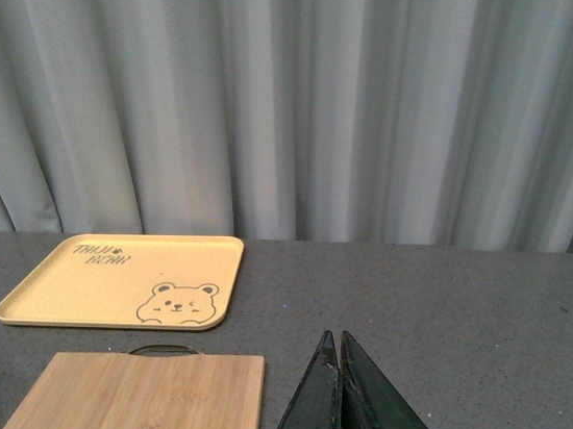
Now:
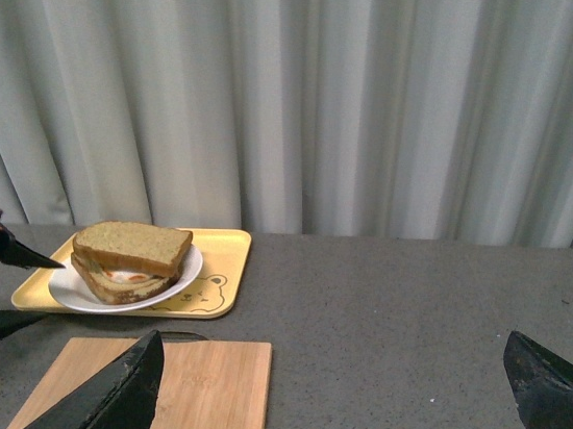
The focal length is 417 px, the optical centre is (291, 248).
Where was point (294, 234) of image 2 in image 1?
[287, 241]
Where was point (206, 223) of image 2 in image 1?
[198, 229]
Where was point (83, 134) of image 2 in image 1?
[70, 140]
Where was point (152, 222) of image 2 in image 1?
[142, 229]
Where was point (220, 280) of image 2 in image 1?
[211, 289]
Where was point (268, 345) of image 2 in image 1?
[260, 358]
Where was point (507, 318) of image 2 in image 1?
[505, 327]
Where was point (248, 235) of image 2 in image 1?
[240, 242]
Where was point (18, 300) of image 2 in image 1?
[2, 313]
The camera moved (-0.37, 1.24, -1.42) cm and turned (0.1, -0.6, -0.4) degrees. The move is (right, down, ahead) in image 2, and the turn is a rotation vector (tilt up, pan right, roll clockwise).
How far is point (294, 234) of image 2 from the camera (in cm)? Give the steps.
In image 1: (287, 241)
Lens distortion: small
Without the rotation = (287, 241) rotated by (-0.1, 0.6, 0.4) degrees = (291, 242)
Parallax in y = 242 − 234 = 8 px, too small to triangulate
Depth by eye ≈ 73.4 cm
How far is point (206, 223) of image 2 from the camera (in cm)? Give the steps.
In image 1: (198, 229)
Lens distortion: small
Without the rotation = (198, 229) rotated by (-0.1, 0.6, 0.4) degrees = (203, 229)
Parallax in y = 229 − 223 = 6 px, too small to triangulate
Depth by eye ≈ 72.9 cm
